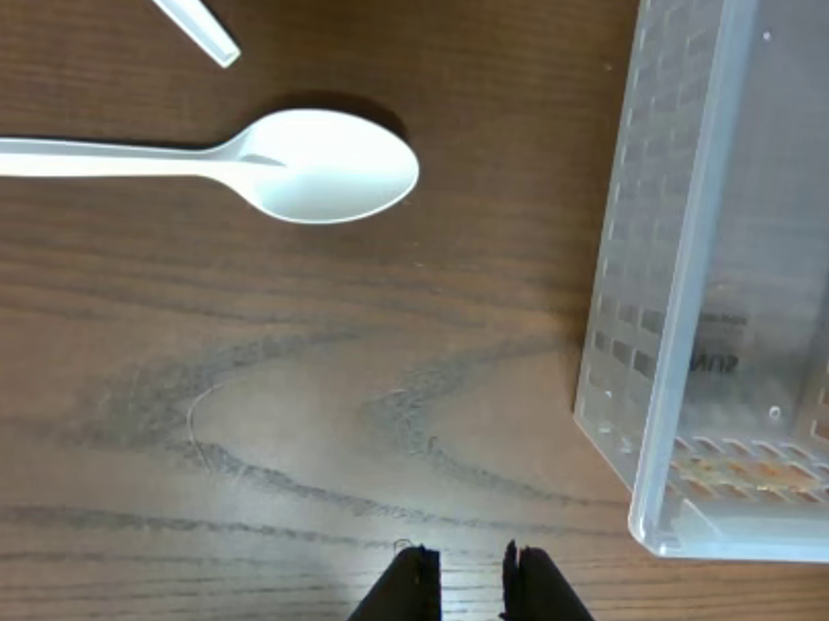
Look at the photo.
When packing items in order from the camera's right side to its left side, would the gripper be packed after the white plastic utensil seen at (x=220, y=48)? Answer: No
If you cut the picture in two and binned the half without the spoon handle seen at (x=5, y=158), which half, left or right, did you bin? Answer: Right
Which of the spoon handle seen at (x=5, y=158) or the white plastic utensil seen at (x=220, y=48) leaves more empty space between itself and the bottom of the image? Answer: The white plastic utensil
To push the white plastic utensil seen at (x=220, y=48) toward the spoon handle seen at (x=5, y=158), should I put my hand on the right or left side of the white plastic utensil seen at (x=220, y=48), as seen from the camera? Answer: Right
